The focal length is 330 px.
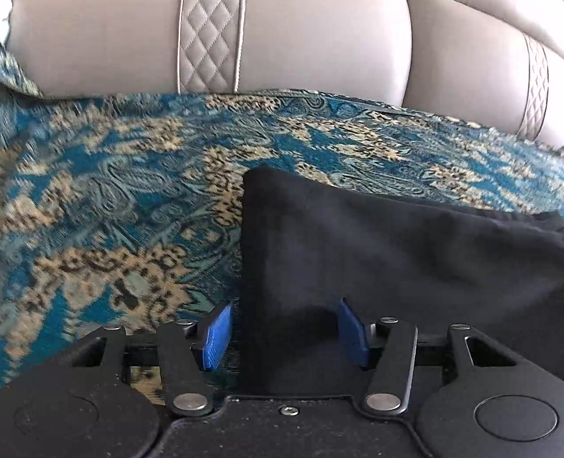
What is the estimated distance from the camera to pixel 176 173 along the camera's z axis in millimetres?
273

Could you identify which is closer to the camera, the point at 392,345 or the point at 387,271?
the point at 392,345

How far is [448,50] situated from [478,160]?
0.858 ft

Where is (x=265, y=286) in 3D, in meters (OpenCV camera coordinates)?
(-0.008, 0.028, 0.160)

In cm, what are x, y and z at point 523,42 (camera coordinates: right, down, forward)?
(51.0, -40.0, 47.5)

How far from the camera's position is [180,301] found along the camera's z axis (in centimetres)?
17.9

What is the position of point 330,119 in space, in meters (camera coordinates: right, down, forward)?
(0.061, -0.140, 0.402)

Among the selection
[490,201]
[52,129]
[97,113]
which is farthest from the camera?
[97,113]

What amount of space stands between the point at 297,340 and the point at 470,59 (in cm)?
60.9

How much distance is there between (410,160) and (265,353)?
0.272 meters

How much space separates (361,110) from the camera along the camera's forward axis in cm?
43.9

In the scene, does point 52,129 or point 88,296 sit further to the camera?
point 52,129

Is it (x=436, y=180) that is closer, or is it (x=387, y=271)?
(x=387, y=271)

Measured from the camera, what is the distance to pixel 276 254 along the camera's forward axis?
0.563 ft

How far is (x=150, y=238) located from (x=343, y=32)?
415mm

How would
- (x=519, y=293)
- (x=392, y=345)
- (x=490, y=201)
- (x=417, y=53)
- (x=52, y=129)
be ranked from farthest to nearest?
(x=417, y=53) > (x=52, y=129) > (x=490, y=201) > (x=519, y=293) > (x=392, y=345)

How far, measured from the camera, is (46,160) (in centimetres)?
27.8

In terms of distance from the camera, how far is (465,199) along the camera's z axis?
289 millimetres

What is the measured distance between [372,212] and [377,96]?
1.221 feet

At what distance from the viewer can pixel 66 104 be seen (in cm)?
38.0

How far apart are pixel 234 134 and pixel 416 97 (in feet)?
1.211

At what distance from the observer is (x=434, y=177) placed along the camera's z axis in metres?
0.310

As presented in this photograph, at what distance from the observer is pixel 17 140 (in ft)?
1.050
